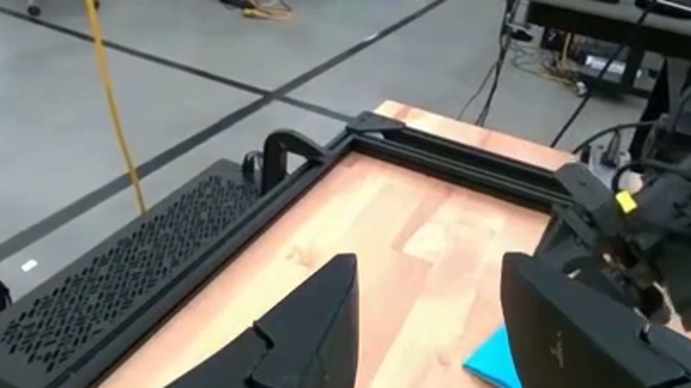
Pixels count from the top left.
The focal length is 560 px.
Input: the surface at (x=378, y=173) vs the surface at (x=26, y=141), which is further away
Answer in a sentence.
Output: Of the surface at (x=378, y=173) and the surface at (x=26, y=141), the more remote from the camera is the surface at (x=26, y=141).
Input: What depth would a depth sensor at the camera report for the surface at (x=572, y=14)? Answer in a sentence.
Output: The surface at (x=572, y=14) lies at roughly 0.99 m from the camera.
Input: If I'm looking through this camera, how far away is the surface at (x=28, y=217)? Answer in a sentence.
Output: Looking through the camera, the surface at (x=28, y=217) is about 1.87 m away.
